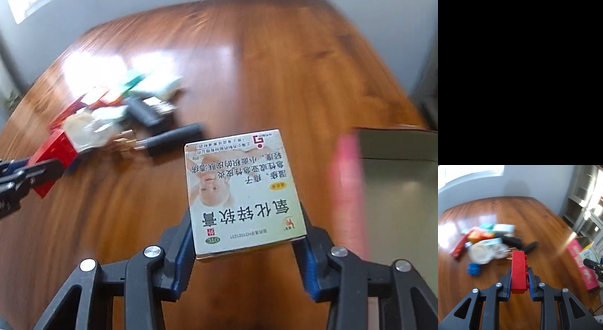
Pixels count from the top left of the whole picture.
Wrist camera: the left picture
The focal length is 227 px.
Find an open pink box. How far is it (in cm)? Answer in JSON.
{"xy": [422, 193], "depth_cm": 19.2}
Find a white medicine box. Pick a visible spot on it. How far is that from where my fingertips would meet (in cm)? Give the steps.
Where the fingertips would meet: at (247, 212), depth ≈ 12.9 cm
White medicine box: at (243, 190), depth ≈ 9.1 cm
Forward = object depth - fingertip depth = 9.1 - 12.9 = -3.8 cm
Right of the fingertips ≈ -0.2 cm
Down from the fingertips ≈ -2.0 cm
Straight-line distance = sqrt(forward^2 + right^2 + down^2) = sqrt((-3.8)^2 + (-0.2)^2 + (-2.0)^2) = 4.3 cm
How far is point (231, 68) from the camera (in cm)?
34.8
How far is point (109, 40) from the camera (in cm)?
52.2
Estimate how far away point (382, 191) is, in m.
0.201
